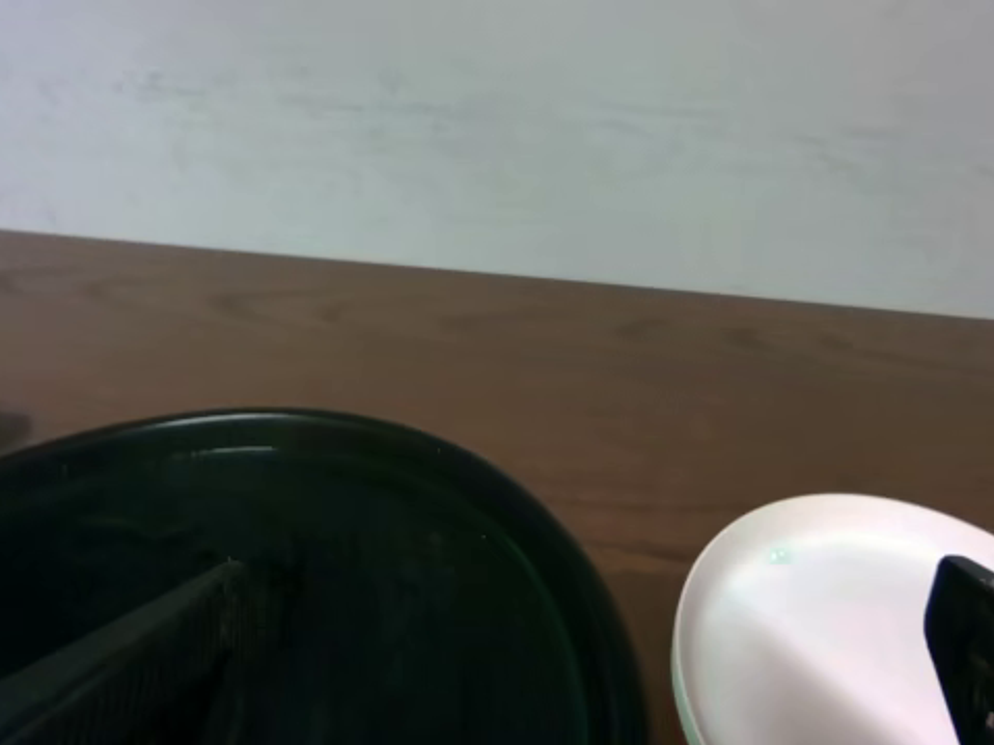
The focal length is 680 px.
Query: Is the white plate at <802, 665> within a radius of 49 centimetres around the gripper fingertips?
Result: yes
